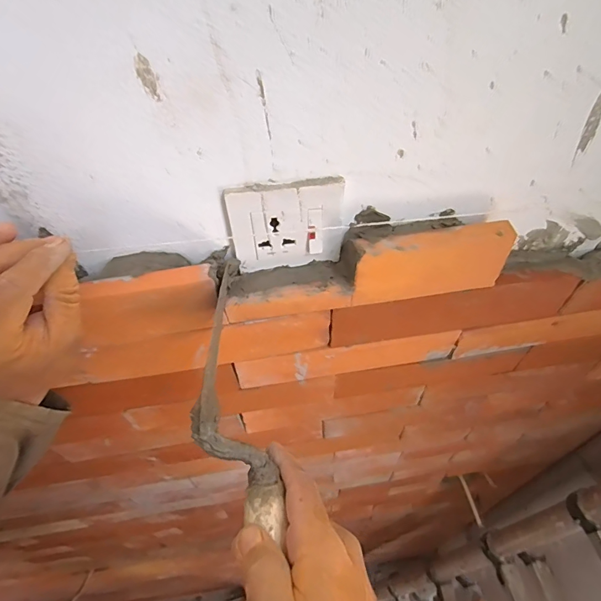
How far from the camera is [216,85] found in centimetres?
23.1

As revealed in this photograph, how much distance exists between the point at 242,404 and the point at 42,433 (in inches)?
8.01

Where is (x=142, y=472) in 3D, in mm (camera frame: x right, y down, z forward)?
(-234, 254, 604)

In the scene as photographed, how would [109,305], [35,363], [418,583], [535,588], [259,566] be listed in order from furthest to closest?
[418,583]
[535,588]
[109,305]
[35,363]
[259,566]

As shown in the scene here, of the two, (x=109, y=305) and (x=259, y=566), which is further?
(x=109, y=305)

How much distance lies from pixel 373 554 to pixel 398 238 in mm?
1909

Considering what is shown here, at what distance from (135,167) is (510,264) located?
33.5cm

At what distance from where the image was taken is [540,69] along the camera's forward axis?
249mm

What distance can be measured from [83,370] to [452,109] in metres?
0.364

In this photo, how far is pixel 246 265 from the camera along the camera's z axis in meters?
0.339

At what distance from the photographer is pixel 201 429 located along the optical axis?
0.834 feet

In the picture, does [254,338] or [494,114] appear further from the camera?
[254,338]

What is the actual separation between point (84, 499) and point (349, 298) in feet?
1.934

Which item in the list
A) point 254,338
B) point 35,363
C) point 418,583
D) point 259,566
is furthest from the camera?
point 418,583

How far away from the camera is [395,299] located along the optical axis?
355mm

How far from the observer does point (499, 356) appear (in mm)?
477

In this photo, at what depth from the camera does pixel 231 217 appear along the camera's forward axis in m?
0.299

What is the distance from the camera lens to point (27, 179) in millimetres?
262

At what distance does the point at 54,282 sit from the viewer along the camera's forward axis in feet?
0.870

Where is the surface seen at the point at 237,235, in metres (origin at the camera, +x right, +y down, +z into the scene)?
(-0.048, -0.050, 0.314)

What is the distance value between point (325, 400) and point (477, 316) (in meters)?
0.207

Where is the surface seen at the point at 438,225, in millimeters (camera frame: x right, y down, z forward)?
(110, -60, 326)

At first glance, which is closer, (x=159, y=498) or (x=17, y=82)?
(x=17, y=82)
